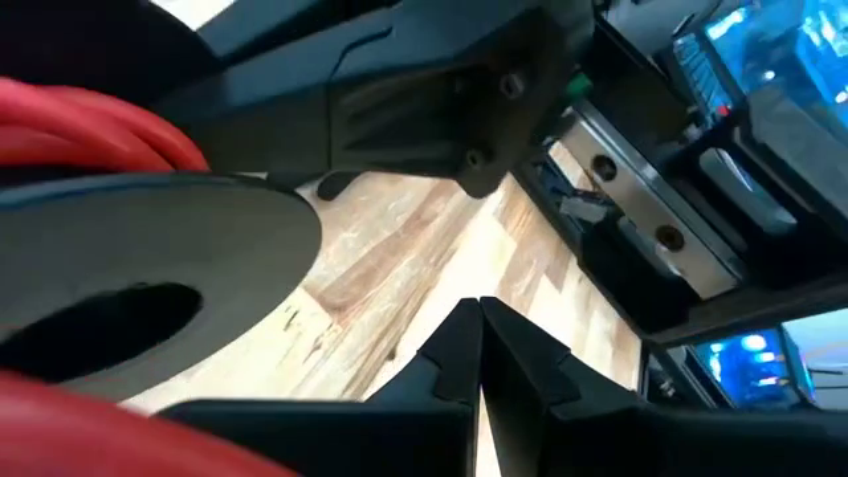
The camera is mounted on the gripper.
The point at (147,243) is 18.4 cm above the tabletop.
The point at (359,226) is 0.0 cm above the tabletop.
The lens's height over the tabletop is 23.9 cm.
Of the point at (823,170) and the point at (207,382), the point at (823,170) is higher.
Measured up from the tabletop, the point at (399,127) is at 18.0 cm.
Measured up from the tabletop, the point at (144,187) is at 19.2 cm.
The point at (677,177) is 21.7 cm above the tabletop.
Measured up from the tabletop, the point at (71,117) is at 18.2 cm.
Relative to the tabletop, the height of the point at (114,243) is 18.5 cm.
